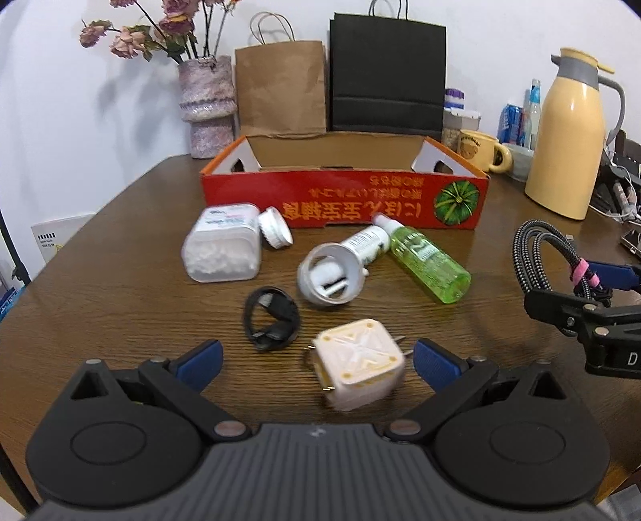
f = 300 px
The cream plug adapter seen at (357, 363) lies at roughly 152 mm from the camera.
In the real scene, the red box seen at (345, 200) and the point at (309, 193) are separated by 39 mm, point to point.
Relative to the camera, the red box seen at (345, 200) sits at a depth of 315 mm.
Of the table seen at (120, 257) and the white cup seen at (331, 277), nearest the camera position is the white cup.
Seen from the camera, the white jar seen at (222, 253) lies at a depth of 247 mm.
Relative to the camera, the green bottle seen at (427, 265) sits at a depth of 237 mm.
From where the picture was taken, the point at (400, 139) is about 484 mm away.
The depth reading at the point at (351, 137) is 484 mm.
